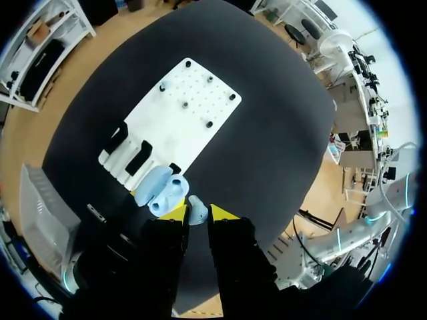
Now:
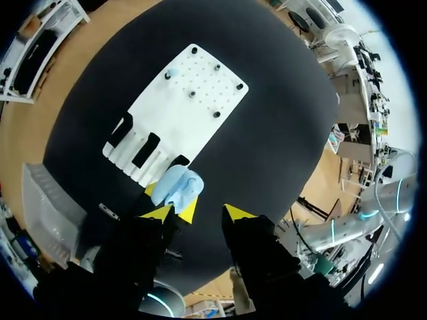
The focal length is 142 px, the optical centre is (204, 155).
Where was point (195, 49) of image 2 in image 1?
[188, 62]
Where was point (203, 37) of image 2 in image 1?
[197, 51]
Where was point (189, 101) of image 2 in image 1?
[182, 111]
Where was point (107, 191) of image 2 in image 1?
[101, 198]
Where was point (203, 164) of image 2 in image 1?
[196, 173]
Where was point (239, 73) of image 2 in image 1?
[231, 84]
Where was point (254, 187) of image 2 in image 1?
[251, 198]
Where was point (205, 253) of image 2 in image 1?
[201, 269]
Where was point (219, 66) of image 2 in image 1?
[211, 78]
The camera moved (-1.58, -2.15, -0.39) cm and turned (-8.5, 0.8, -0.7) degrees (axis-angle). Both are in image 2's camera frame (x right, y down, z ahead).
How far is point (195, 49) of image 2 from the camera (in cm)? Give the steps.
In image 1: (188, 62)
Lens distortion: too large to triangulate
Depth by eye ≈ 22.5 cm
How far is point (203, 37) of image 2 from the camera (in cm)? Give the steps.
In image 1: (197, 51)
Lens distortion: too large to triangulate
Depth by eye ≈ 23.6 cm
